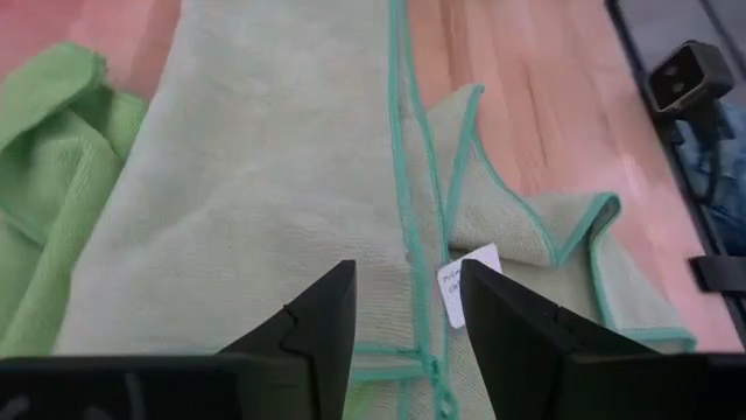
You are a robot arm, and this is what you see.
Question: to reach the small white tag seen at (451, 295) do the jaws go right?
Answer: yes

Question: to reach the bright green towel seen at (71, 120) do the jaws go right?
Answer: no

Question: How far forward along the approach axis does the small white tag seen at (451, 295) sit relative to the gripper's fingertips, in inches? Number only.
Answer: 3.6

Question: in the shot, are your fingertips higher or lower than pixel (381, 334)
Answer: higher

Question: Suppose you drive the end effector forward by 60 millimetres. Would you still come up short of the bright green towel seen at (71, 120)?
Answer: yes

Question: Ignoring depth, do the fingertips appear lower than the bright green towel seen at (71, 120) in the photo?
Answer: yes

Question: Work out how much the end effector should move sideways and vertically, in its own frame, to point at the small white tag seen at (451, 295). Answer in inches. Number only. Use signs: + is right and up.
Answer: [1.3, -2.5]

